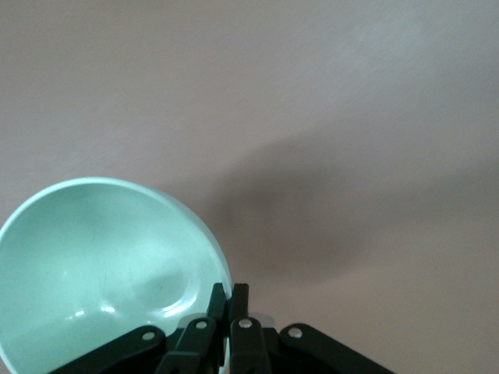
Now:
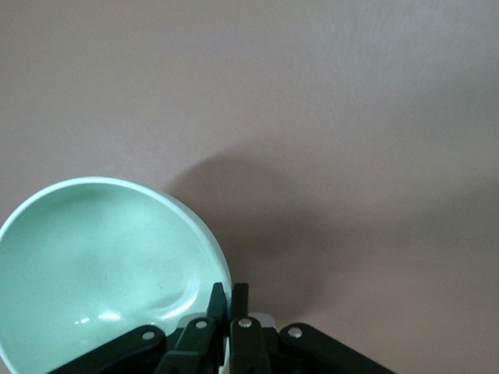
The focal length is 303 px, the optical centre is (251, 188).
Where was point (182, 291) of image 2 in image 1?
moved
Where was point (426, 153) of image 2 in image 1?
hidden
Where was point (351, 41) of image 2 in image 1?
hidden
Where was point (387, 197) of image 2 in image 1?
hidden
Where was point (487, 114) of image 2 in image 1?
[282, 293]
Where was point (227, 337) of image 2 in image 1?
on the gripper
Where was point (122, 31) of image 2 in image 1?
hidden
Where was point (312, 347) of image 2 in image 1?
on the gripper
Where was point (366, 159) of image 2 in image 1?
hidden
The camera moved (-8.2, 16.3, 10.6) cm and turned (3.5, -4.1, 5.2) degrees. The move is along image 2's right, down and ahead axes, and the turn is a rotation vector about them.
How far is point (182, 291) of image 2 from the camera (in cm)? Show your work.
Same point in image 1: it moved, so can't triangulate
Depth by eye ≈ 18.7 cm
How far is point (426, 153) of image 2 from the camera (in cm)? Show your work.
Same point in image 1: hidden, so can't triangulate
Depth by eye ≈ 19.0 cm
